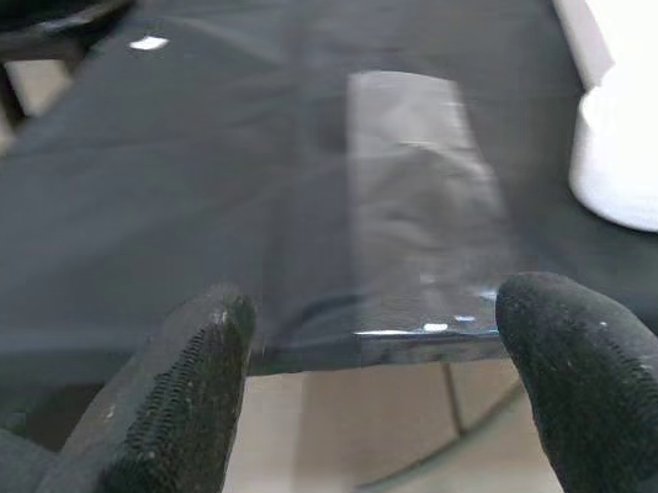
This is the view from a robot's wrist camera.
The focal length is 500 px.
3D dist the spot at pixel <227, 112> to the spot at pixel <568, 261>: 21.2 cm
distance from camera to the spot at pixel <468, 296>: 17.8 cm
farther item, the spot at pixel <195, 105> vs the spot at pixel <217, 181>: the spot at pixel <195, 105>
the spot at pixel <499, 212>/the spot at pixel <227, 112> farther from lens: the spot at pixel <227, 112>
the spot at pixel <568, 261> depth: 18.5 cm
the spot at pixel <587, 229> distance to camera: 19.6 cm
